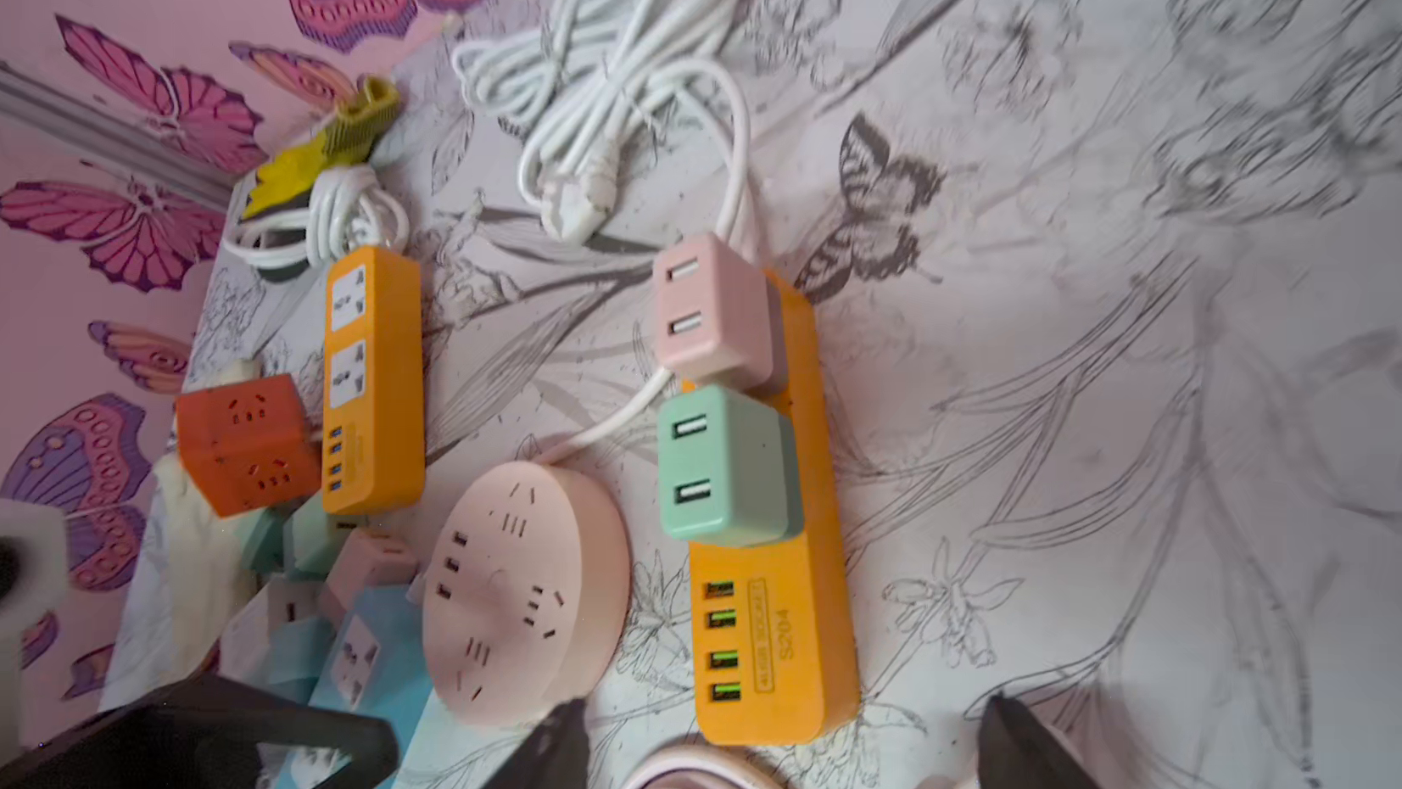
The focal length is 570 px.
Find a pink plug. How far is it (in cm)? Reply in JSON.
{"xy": [716, 344], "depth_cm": 17.3}
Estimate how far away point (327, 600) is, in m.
0.330
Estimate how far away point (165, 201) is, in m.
0.665
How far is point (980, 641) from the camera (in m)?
0.187
